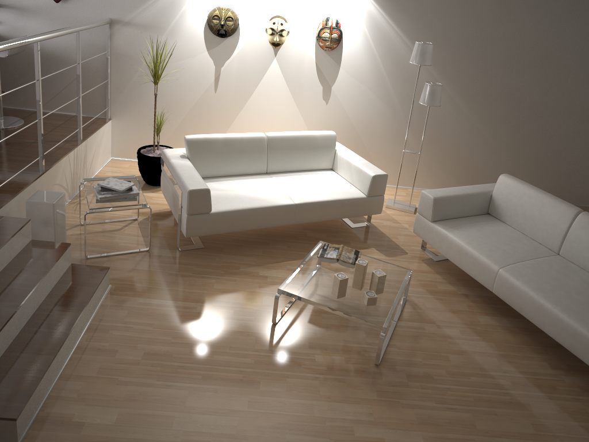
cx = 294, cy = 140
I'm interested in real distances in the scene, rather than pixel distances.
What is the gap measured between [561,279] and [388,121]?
98.4 inches

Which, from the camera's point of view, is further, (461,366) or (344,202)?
(344,202)

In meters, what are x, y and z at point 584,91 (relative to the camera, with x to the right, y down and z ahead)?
(3.08, -0.52, 5.36)

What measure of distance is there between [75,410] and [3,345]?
0.49 metres

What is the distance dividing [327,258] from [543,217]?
1706 mm

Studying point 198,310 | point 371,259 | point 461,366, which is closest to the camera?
point 461,366

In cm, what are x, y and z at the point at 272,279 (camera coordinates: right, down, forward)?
(-16, 101, 366)

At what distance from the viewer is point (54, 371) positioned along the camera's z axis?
2.56m

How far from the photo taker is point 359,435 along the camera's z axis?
247cm

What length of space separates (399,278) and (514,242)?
1.03 metres

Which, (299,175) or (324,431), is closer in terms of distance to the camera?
(324,431)

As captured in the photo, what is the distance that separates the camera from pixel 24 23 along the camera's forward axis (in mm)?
5074

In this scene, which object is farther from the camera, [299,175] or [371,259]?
[299,175]

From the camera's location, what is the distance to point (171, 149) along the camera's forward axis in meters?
4.34

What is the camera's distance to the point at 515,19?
5.12 metres

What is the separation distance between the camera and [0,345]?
2.48 m

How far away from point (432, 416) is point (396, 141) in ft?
10.6

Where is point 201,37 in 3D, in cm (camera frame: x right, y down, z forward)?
(-95, -105, 514)

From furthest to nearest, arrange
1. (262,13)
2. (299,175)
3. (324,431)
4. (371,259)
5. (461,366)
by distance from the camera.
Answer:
(262,13), (299,175), (371,259), (461,366), (324,431)

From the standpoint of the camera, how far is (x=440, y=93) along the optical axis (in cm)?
469

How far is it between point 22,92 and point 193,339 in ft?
11.9

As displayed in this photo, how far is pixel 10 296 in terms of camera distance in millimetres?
2710

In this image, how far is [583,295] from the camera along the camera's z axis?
10.4ft
